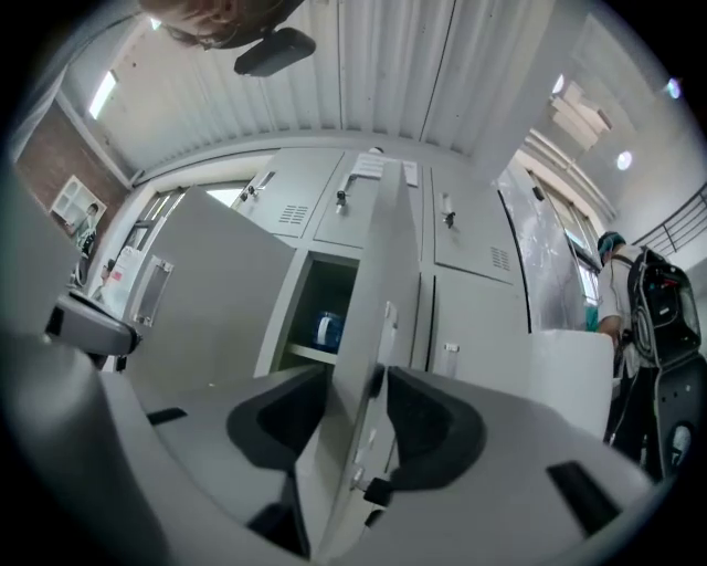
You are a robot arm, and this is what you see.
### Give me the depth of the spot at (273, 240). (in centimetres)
Maybe 33.3 cm.

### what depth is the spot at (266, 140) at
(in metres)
Its depth is about 1.236 m.

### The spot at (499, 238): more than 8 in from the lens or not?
yes

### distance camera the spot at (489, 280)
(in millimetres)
Around 345 mm.

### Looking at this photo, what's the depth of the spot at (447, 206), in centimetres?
Close to 42.6 cm.

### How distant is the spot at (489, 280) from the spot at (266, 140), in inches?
Best guess: 81.0 in.

